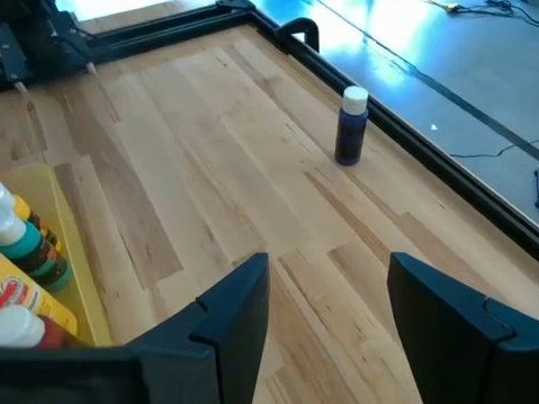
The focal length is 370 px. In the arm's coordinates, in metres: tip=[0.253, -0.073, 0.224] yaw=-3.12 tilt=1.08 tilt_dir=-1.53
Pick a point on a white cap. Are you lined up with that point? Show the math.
White cap: at (16, 326)
Going straight down, the gripper lands: below the image
Error right in the image ≈ -0.201 m
Error up in the image ≈ 0.035 m
Image right, in the arm's axes = (cos(yaw), sin(yaw)) = (cos(-3.12), sin(-3.12)) = (-1.000, -0.022)
Image up, in the arm's axes = (-sin(yaw), cos(yaw)) = (0.022, -1.000)
Move = error right × image right + error up × image up = -0.201 × (-1.000, -0.022) + 0.035 × (0.022, -1.000) = (0.202, -0.031) m
New position = tip + move = (0.253, -0.073) + (0.202, -0.031) = (0.455, -0.104) m
Distance to move = √(0.202² + (-0.031)²) = 0.204 m
Lined up (within 0.02 m)? 0.204 ≥ 0.02, so no
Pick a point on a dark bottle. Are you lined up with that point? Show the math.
Dark bottle: at (353, 111)
Going straight down, the gripper lands: below the image
Error right in the image ≈ 0.044 m
Error up in the image ≈ 0.290 m
Image right, in the arm's axes = (cos(yaw), sin(yaw)) = (cos(-3.12), sin(-3.12)) = (-1.000, -0.022)
Image up, in the arm's axes = (-sin(yaw), cos(yaw)) = (0.022, -1.000)
Move = error right × image right + error up × image up = 0.044 × (-1.000, -0.022) + 0.290 × (0.022, -1.000) = (-0.038, -0.291) m
New position = tip + move = (0.253, -0.073) + (-0.038, -0.291) = (0.215, -0.364) m
Distance to move = √((-0.038)² + (-0.291)²) = 0.293 m
Lined up (within 0.02 m)? 0.293 ≥ 0.02, so no
